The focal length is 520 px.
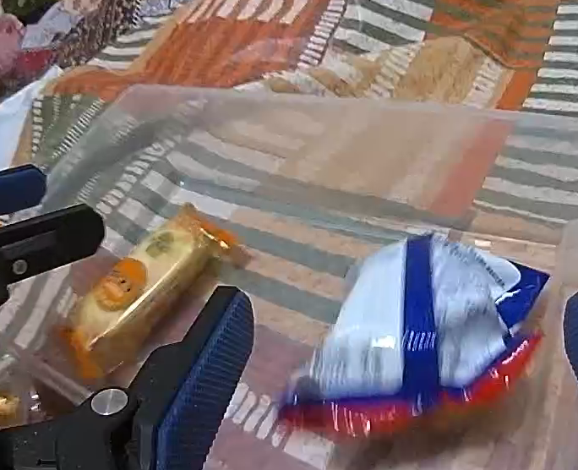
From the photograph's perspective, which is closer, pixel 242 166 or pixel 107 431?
pixel 107 431

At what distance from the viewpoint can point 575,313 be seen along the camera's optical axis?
0.328 feet

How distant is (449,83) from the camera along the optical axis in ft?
1.214

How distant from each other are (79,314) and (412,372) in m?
0.175

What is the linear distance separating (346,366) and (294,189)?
162mm

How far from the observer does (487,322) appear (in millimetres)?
153

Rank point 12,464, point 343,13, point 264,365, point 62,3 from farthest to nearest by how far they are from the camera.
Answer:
point 62,3
point 343,13
point 264,365
point 12,464

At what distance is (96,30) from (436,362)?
1.027 m

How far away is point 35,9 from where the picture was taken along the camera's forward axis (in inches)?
54.24

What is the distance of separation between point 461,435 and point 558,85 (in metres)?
0.284

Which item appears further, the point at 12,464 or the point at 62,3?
the point at 62,3

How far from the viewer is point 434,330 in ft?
0.489

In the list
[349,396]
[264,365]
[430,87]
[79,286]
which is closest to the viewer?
[349,396]

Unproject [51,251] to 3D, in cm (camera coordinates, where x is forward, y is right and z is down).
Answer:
(16.1, -7.9, 0.7)

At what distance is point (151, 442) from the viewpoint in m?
0.077

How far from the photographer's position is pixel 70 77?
0.427m

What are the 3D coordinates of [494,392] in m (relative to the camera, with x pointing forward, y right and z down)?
(0.149, 0.061, 0.051)

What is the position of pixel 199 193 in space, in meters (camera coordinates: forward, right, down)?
(0.321, -0.056, -0.025)

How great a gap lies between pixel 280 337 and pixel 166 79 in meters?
0.315

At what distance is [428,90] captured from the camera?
1.203ft

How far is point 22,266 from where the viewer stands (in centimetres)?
15.2

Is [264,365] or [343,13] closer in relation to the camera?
[264,365]

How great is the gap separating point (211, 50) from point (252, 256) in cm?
25.8
